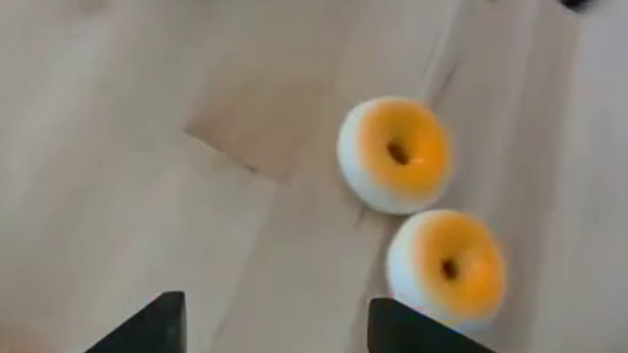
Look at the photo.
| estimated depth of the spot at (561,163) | 10.6 inches |
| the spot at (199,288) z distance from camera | 6.8 inches |
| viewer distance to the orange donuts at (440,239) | 8.1 inches |
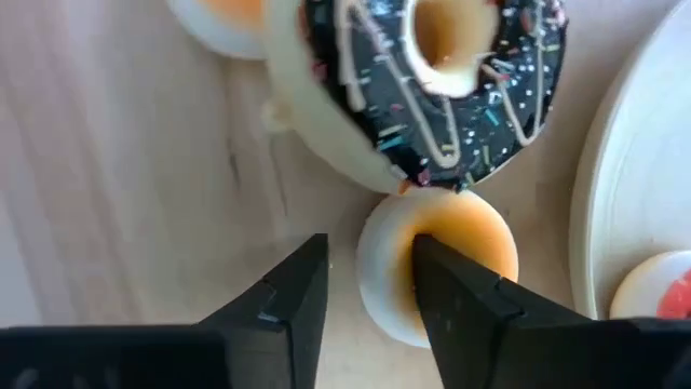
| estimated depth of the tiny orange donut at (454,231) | 4.0 inches |
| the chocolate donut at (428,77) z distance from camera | 2.9 inches |
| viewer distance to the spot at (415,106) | 2.9 inches |
